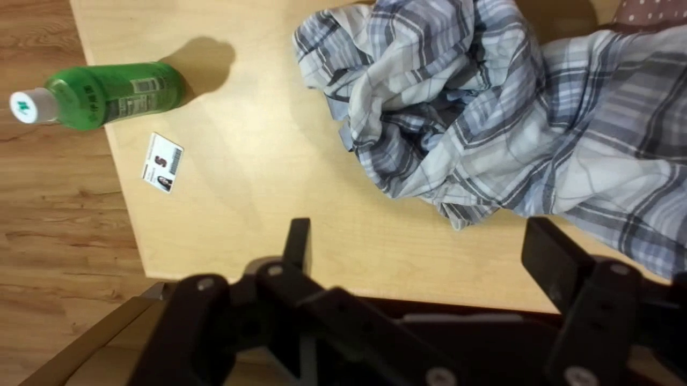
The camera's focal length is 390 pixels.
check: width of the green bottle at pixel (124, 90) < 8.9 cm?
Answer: Yes
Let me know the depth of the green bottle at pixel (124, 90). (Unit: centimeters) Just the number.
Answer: 44.8
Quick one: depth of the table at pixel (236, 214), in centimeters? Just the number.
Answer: 61.0
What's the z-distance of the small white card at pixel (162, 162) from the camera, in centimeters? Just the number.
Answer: 61.0
